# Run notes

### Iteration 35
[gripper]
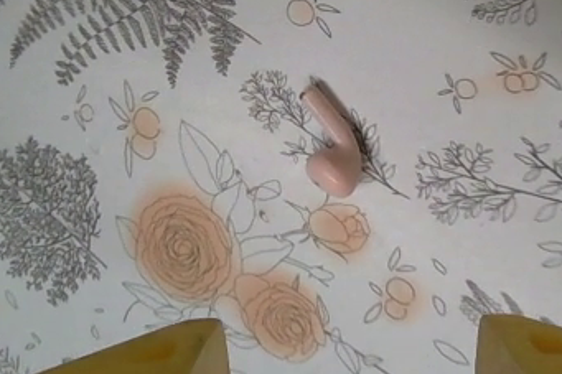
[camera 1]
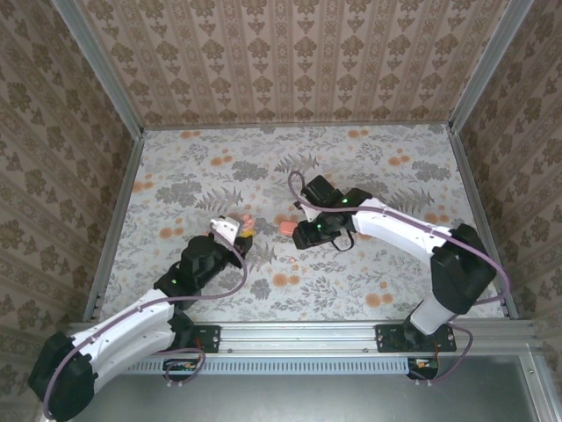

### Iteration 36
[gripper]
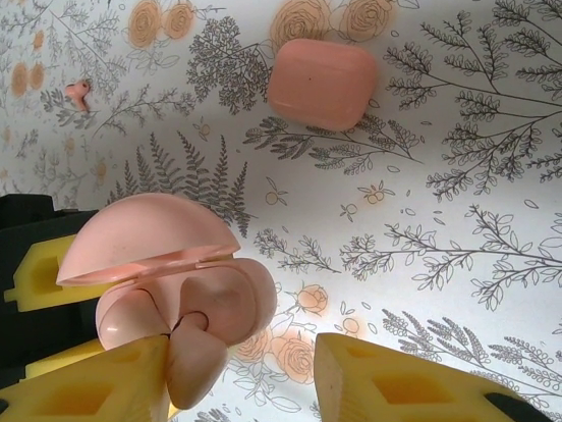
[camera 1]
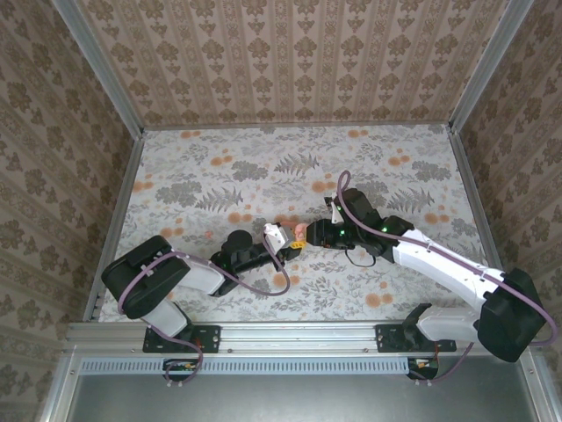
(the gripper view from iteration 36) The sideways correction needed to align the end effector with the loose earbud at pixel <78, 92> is 6 in to the left.
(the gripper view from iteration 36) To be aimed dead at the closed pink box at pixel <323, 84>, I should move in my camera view up.
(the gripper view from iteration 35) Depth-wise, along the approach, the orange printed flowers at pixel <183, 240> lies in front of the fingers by 4 in.
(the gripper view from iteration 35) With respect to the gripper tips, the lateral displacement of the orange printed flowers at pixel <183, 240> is 2 in to the left.
